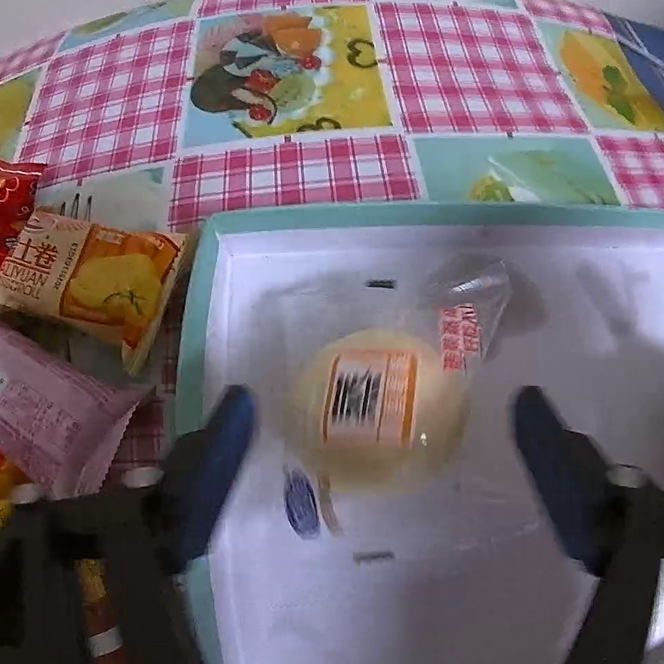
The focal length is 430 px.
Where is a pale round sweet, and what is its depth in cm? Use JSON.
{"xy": [368, 460], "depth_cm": 10.7}
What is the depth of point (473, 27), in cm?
26.1
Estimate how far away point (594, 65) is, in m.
0.271
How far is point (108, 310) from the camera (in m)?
0.136
